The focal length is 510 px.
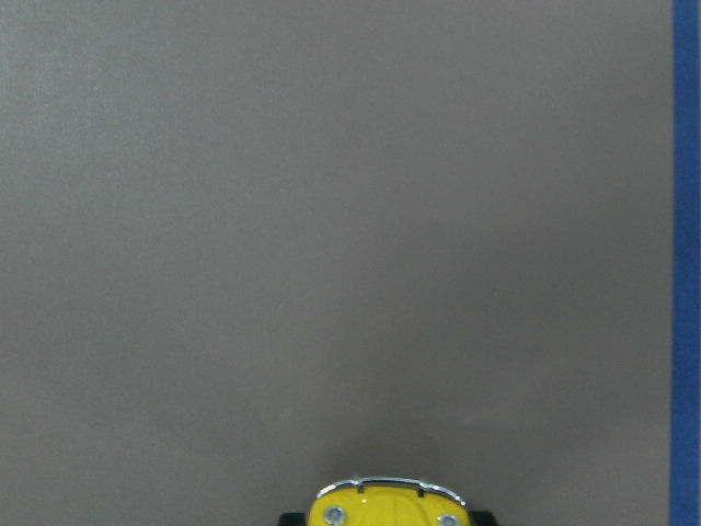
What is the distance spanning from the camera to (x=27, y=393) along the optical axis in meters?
0.17

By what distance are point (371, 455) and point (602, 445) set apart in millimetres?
80

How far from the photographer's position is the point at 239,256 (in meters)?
0.18

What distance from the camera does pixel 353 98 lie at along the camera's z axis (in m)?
0.19

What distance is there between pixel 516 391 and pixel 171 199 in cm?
13.8

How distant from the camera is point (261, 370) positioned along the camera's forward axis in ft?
0.57

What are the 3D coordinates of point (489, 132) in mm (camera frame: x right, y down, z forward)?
(51, -49, 188)

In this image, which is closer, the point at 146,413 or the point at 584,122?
the point at 146,413

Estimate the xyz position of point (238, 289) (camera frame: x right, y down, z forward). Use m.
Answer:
(-0.039, 0.009, 0.176)

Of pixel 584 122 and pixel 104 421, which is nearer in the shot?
pixel 104 421

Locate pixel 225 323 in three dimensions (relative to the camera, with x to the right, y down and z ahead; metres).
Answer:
(-0.043, 0.020, 0.174)

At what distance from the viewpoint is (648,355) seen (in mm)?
181

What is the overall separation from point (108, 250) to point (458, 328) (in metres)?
0.12

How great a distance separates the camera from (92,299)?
6.81 inches

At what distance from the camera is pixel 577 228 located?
0.18 meters

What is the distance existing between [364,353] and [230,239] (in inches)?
2.41

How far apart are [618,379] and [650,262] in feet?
0.15

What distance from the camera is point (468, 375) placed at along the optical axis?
0.579 feet

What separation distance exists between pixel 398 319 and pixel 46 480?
12.7cm

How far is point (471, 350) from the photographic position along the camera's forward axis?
0.583ft
